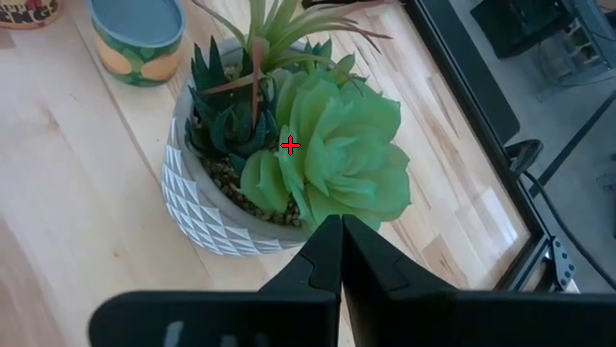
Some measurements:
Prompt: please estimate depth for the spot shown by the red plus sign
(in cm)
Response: About 14.1 cm.

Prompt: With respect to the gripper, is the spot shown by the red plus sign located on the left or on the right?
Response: Left.

